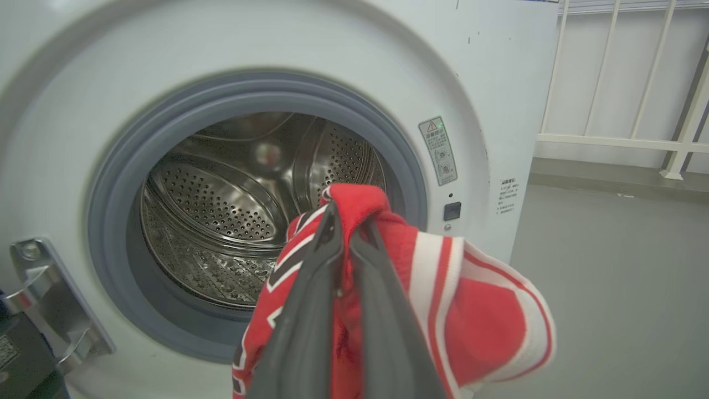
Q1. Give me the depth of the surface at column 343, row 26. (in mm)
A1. 224 millimetres

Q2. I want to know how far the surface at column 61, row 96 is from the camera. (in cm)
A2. 19.1 centimetres

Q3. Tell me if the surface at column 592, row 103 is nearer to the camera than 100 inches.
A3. Yes

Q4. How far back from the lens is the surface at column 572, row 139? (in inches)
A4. 66.8 inches

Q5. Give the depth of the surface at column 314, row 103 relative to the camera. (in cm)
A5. 24.2 centimetres

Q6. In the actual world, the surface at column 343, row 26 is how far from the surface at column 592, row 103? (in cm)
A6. 208.3 centimetres

